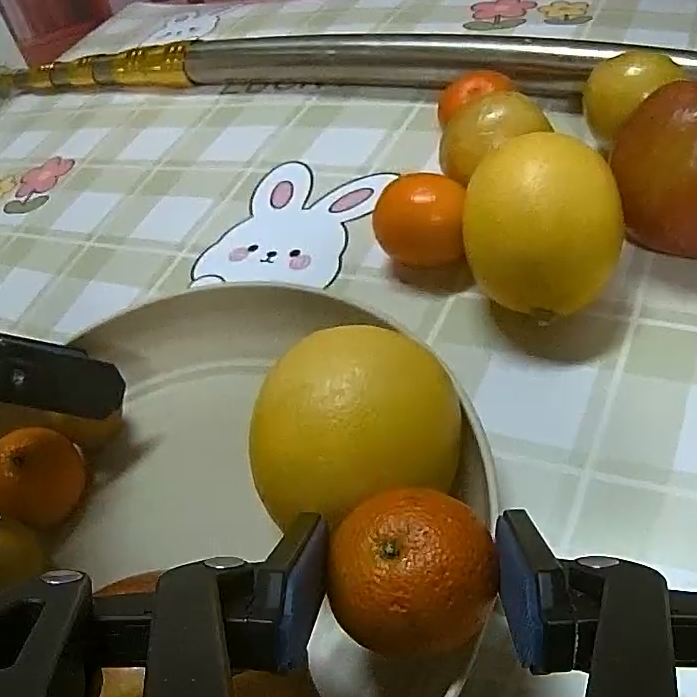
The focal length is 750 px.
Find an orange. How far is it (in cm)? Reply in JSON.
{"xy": [412, 571], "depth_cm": 12.4}
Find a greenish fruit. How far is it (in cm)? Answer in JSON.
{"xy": [5, 555], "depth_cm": 20.4}
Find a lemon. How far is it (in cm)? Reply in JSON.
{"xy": [542, 227], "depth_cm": 23.8}
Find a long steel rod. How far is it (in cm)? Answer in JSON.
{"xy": [547, 65], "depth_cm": 34.7}
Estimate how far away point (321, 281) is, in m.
0.308
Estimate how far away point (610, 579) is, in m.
0.094
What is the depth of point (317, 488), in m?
0.183
